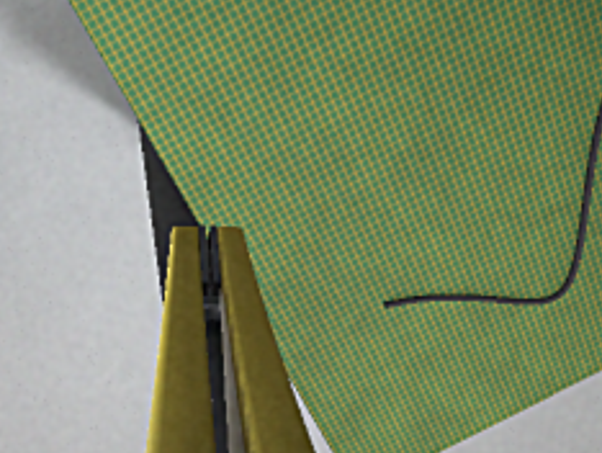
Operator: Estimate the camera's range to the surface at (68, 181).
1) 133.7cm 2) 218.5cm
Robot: 1)
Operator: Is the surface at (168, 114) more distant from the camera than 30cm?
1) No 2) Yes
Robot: 2)
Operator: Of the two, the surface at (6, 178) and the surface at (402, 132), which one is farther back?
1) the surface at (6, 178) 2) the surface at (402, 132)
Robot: 1)
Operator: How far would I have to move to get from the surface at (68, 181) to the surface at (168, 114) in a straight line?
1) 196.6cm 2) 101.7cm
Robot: 2)
